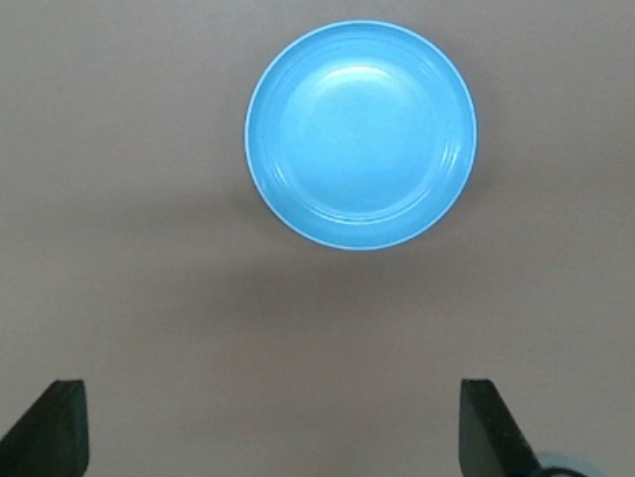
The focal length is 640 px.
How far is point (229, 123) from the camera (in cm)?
56.1
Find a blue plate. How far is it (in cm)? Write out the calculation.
Position in the image: (363, 123)
Edges: (245, 135), (475, 135)
Size in pixels = 475 - 245 = 230 px
Physical size ≈ 19.6 cm
Distance from the camera = focal length · physical size / size in pixels = 640 · 19.6 / 230 = 54.5 cm
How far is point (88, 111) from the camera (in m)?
0.558
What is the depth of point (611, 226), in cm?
57.7
